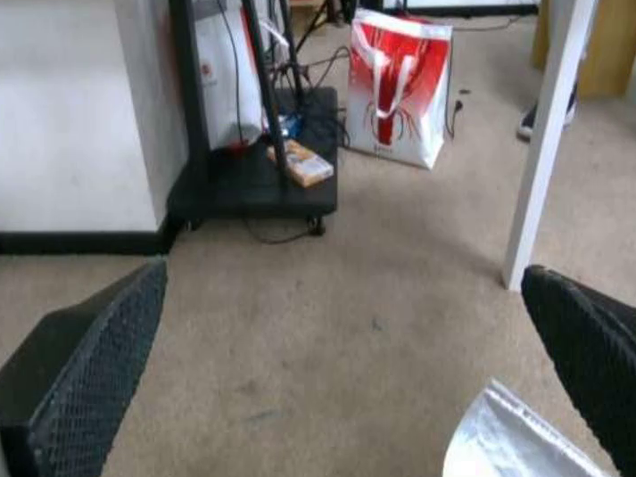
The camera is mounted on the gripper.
How far into the scene is the point at (501, 117), counting from the camera in centimeters? A rough figure will do.
158

If I'm looking through this camera, how far away is the point at (186, 155) in centimeters? A rough figure will do.
119

What's the distance to the black cart at (260, 174) from the camera position in centimeters? A rough figure will do.
113

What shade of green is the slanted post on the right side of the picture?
The post isn't green; it is white.

What's the z-distance of the point at (424, 201) from the camera in centimeters? A rough figure will do.
118

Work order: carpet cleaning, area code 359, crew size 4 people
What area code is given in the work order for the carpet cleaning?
The area code given is 359.

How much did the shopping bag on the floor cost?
Can't tell from the photo.

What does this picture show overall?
It shows a carpeted indoor floor seen between two dark gripper fingers, with a black wheeled stand, a bag with a lobster picture, a white post and a silvery item near the bottom.

